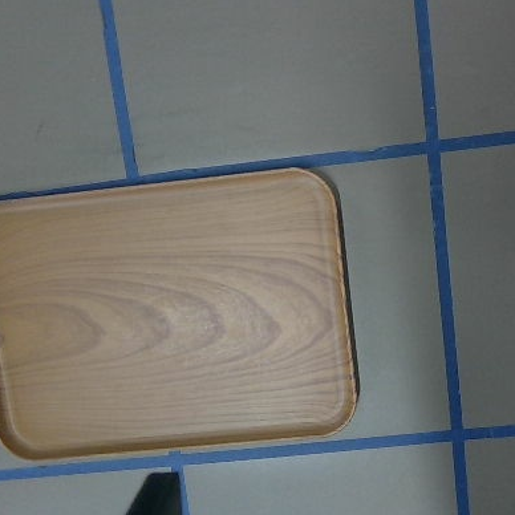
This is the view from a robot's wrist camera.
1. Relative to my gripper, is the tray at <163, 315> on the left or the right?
Relative to my fingers, the tray at <163, 315> is on my left.
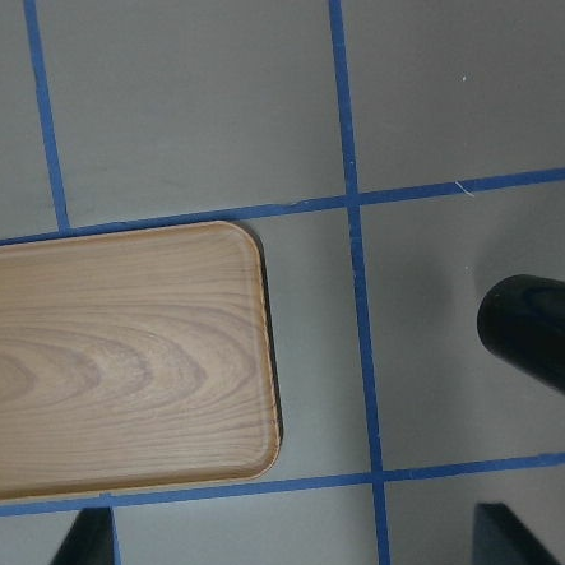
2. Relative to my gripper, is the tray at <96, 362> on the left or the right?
Relative to my fingers, the tray at <96, 362> is on my left.
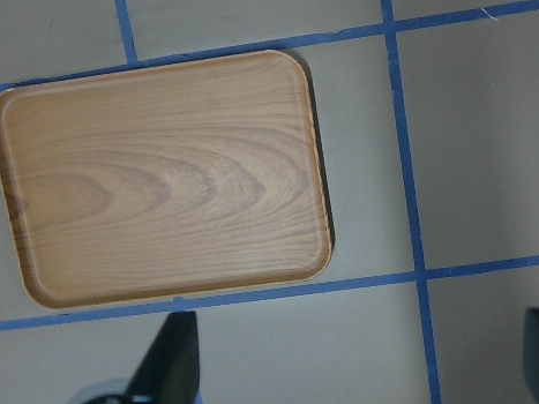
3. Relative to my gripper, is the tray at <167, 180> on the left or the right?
Relative to my fingers, the tray at <167, 180> is on my left.
